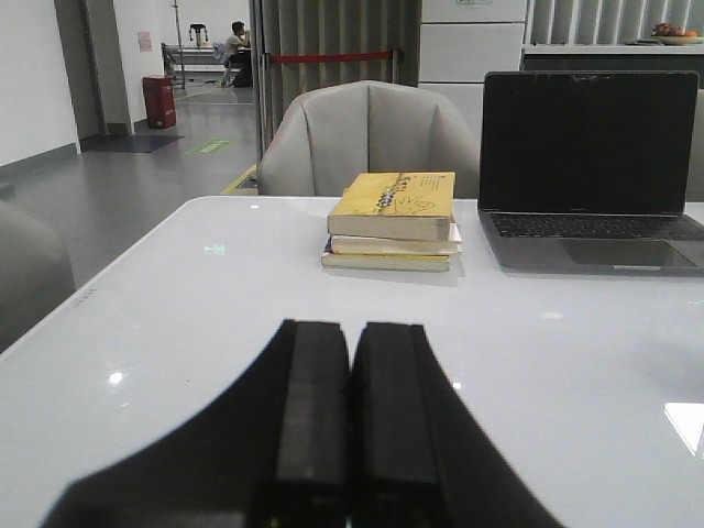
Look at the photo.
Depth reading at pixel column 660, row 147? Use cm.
79.0 cm
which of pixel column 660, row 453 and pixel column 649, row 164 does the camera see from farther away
Pixel column 649, row 164
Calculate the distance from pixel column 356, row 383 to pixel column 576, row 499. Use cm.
29.7 cm
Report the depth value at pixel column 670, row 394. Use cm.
42.0 cm
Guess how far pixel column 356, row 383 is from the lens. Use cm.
9.8 cm
